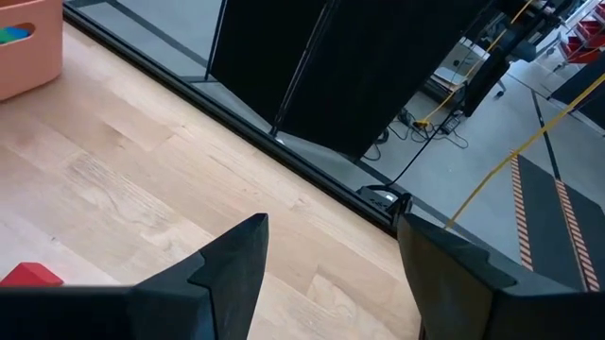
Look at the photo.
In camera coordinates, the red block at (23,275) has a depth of 25 centimeters.
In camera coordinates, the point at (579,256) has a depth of 223 centimeters.
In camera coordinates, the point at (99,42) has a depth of 48 centimeters.
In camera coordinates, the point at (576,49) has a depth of 495 centimeters.
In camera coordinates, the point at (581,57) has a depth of 492 centimeters.
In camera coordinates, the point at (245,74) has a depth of 167 centimeters.
